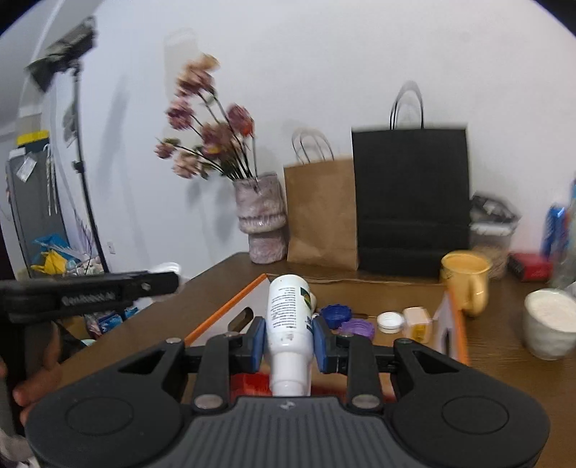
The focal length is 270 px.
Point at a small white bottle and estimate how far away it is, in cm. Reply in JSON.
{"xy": [288, 315], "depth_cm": 13.0}
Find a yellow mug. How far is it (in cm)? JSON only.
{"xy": [457, 277], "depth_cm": 39.4}
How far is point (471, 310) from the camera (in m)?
0.362
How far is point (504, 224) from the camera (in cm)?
42.0
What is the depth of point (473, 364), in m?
0.284
